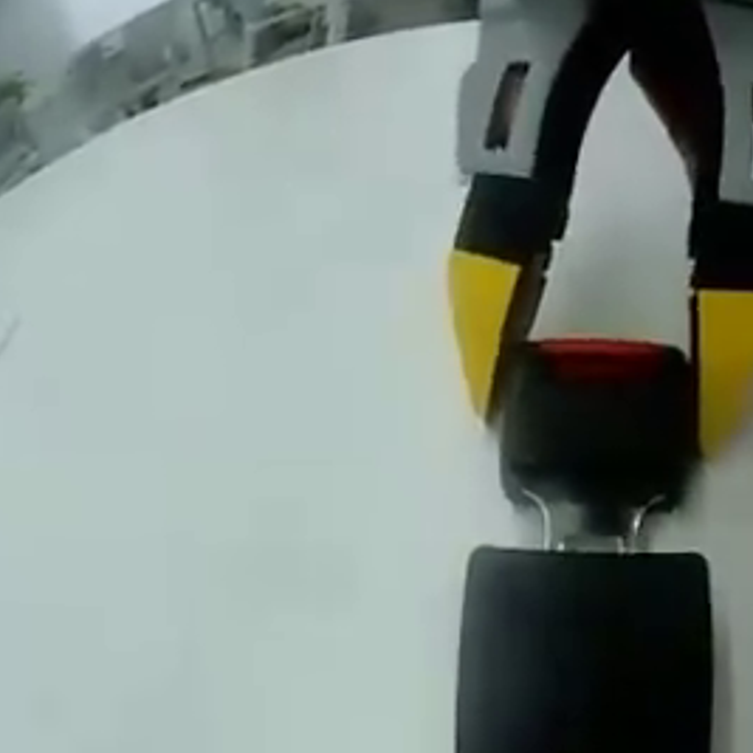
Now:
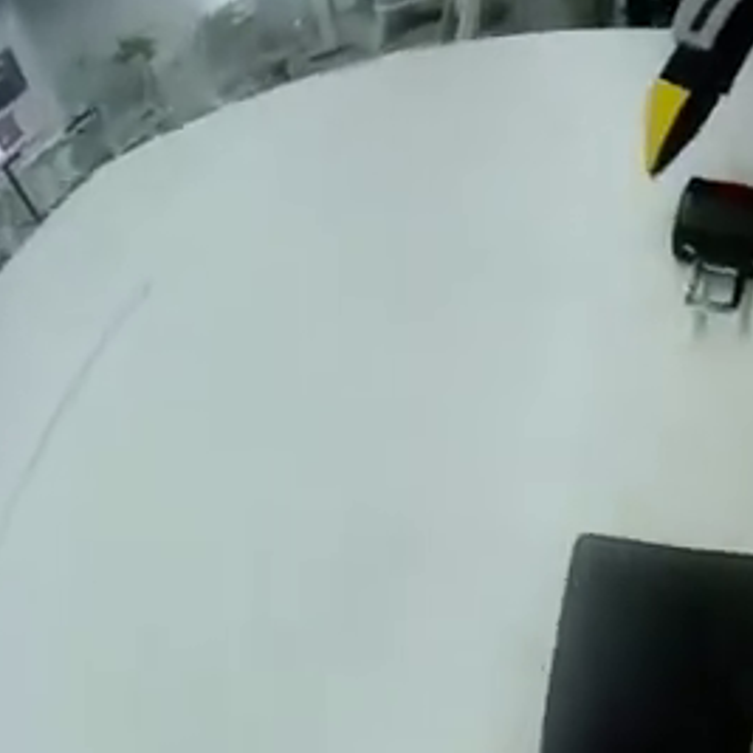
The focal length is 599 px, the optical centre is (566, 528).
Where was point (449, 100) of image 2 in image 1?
[313, 108]
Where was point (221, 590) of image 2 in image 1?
[110, 660]
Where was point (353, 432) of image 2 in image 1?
[228, 467]
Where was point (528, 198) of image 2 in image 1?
[396, 197]
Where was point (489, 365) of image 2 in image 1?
[365, 376]
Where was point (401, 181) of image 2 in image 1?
[265, 195]
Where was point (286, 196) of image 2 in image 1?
[149, 224]
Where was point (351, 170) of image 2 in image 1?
[214, 190]
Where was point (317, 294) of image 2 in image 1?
[182, 323]
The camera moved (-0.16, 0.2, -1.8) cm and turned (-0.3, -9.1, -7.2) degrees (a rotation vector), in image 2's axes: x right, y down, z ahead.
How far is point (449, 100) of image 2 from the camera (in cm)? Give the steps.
Same point in image 1: (313, 108)
Lens distortion: too large to triangulate
Estimated depth ≈ 38.5 cm
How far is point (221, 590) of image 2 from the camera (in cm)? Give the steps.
Same point in image 1: (110, 660)
Lens distortion: too large to triangulate
Estimated depth ≈ 18.4 cm
